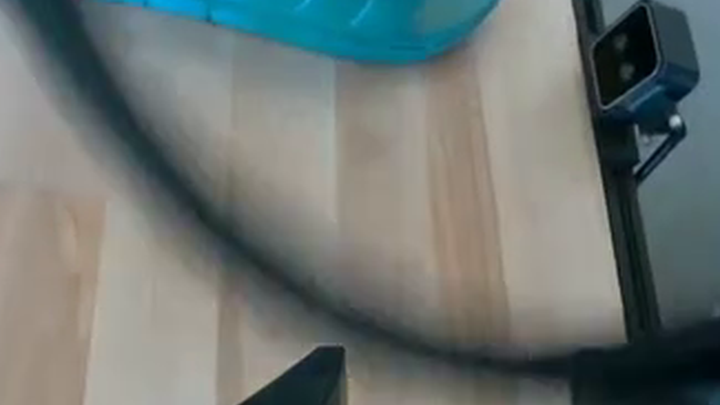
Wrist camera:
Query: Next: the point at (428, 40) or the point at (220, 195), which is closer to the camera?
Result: Weighing the point at (428, 40) against the point at (220, 195) for camera distance, the nearer is the point at (220, 195).
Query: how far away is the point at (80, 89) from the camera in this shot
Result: The image puts the point at (80, 89) at a depth of 0.297 metres.
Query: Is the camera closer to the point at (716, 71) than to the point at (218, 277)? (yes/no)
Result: no
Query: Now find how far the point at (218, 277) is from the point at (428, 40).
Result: In the real scene, the point at (428, 40) and the point at (218, 277) are separated by 0.155 metres, point to point.
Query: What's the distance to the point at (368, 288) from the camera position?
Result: The z-distance from the camera to the point at (368, 288) is 0.303 metres.
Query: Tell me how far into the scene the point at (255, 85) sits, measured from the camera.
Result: From the look of it, the point at (255, 85) is 0.327 metres from the camera.
